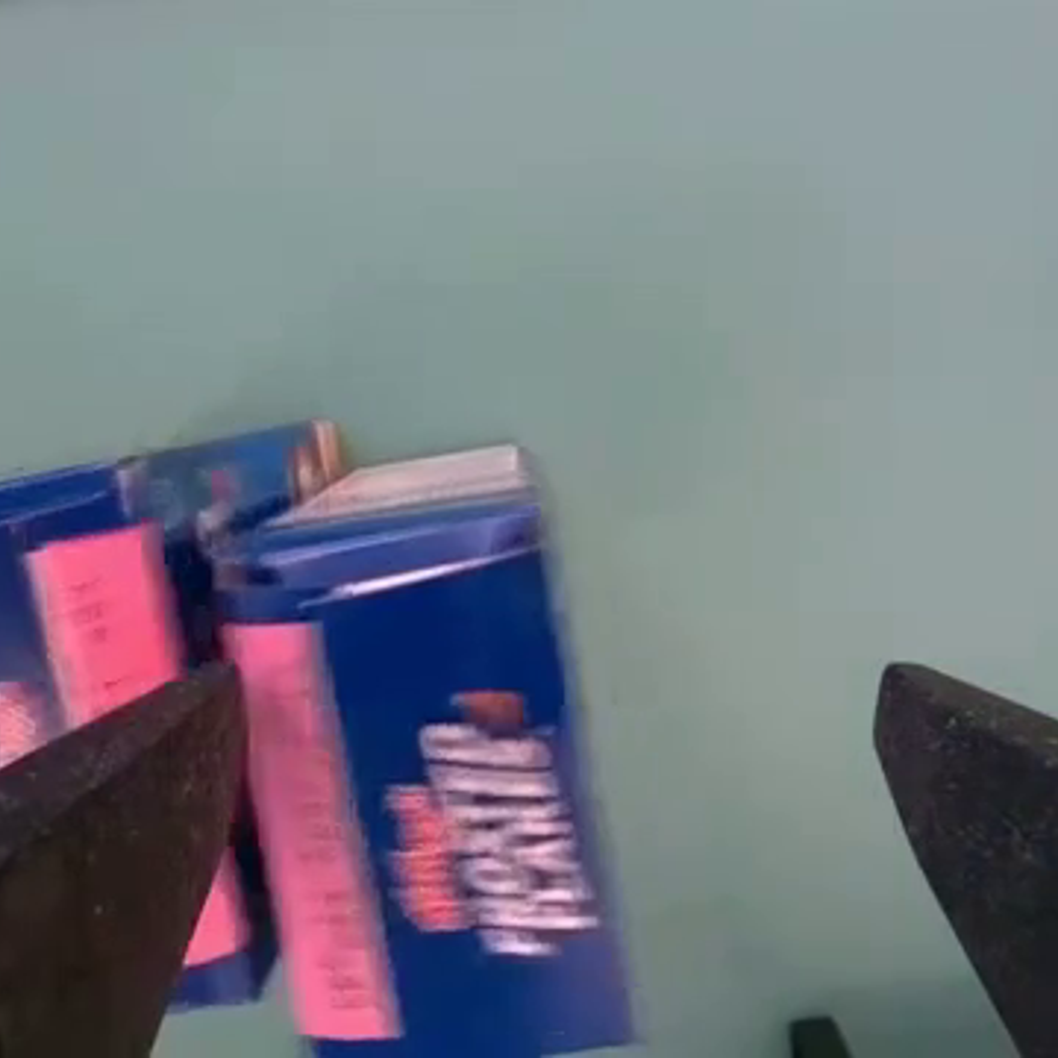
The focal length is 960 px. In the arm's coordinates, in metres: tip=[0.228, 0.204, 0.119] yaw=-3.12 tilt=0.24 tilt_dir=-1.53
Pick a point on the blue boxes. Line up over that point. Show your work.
Blue boxes: at (442, 765)
Where the gripper would land: (564, 694)
Gap right in the image ≈ -0.015 m
Gap up in the image ≈ -0.009 m
Image right, in the arm's axes = (cos(yaw), sin(yaw)) = (cos(-3.12), sin(-3.12)) = (-1.000, -0.022)
Image up, in the arm's axes = (-sin(yaw), cos(yaw)) = (0.022, -1.000)
Move = gap right · image right + gap up · image up = -0.015 · (-1.000, -0.022) + (-0.009) · (0.022, -1.000) = (0.015, 0.009) m
Goal = tip + move = (0.228, 0.204) + (0.015, 0.009) = (0.243, 0.213) m
Length of the move = √(0.015² + 0.009²) = 0.017 m
Lined up to begin with (within 0.02 m)? 0.017 < 0.02, so yes
